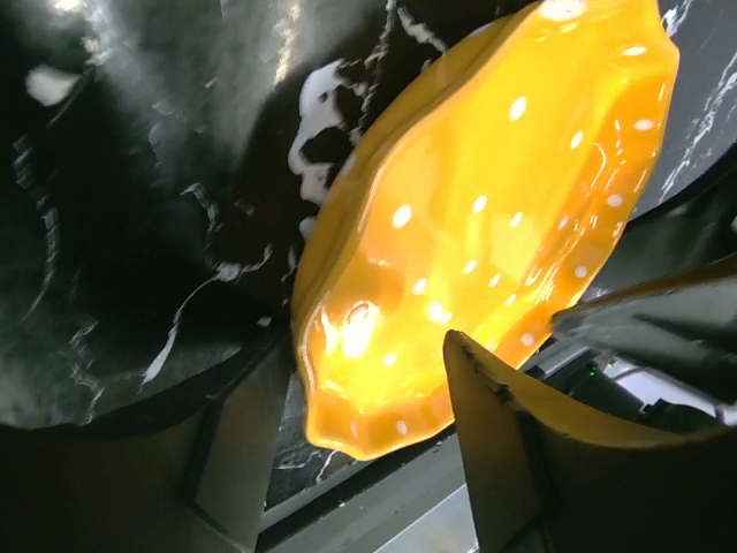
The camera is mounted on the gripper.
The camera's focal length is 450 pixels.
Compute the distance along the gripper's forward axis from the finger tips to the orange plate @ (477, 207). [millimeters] 43 mm
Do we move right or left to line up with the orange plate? Right
